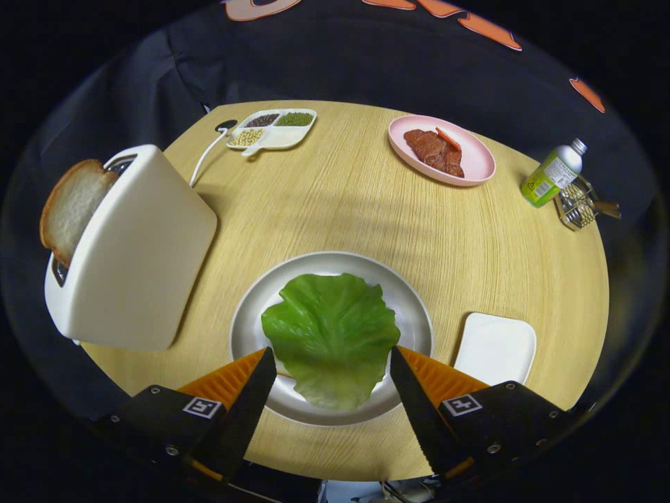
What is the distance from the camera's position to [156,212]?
0.536 feet

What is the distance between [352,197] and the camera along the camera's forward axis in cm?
31.0

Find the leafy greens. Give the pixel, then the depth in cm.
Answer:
(333, 335), 20.2 cm

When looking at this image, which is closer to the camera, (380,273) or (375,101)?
(380,273)

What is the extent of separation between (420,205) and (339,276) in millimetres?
171

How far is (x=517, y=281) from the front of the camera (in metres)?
0.25

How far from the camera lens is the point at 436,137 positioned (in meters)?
0.33

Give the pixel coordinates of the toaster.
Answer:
[132,258]

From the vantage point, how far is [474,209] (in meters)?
0.30

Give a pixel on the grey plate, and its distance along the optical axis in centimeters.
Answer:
(243, 328), 21.1 centimeters

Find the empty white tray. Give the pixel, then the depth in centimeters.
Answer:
[495,348], 20.8 centimeters

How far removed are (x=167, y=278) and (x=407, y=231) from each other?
0.965 ft

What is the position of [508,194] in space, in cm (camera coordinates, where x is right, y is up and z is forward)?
(32.2, 12.6, 32.4)

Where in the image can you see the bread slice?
(70, 208)

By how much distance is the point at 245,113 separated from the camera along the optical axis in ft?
1.46

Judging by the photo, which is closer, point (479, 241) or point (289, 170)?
point (479, 241)

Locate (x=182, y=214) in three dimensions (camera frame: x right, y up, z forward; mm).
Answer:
(-162, 47, 202)

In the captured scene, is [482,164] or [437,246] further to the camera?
[482,164]

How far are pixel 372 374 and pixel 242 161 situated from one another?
15.98 inches

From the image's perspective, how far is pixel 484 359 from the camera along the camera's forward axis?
0.668 feet

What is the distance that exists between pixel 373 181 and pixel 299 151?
144 millimetres

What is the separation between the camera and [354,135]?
378mm
